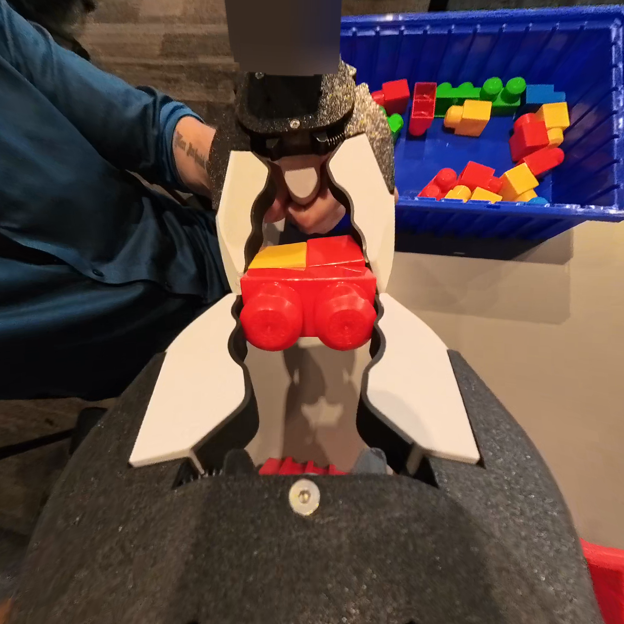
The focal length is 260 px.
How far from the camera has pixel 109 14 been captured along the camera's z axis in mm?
1625

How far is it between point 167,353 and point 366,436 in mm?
69

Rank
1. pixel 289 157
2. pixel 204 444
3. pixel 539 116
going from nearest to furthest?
pixel 204 444, pixel 289 157, pixel 539 116

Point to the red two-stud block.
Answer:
(307,314)

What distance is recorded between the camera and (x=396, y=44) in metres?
0.38

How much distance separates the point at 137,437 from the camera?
0.06 m

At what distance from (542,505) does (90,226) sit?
475mm

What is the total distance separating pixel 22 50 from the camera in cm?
29.1

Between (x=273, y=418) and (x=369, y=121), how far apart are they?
38.0cm

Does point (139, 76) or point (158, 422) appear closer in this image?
point (158, 422)

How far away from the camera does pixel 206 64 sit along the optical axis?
1494 mm

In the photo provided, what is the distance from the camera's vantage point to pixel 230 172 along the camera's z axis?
0.15 meters

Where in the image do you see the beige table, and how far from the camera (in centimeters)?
(513, 357), 37.4 centimeters

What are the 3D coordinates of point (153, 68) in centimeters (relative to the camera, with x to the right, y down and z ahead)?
(-92.9, -142.3, 153.2)

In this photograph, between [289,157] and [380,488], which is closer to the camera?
[380,488]

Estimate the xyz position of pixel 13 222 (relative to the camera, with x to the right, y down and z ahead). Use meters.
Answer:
(-0.325, -0.097, 0.284)

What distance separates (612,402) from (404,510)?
0.50 metres

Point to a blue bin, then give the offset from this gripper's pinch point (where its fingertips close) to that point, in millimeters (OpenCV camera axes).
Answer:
(473, 216), offset (213, -117, 199)

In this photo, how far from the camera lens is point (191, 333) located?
9.7 centimetres

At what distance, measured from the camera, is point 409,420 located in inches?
2.66

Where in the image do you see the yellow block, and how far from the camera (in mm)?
(280,255), 145 mm
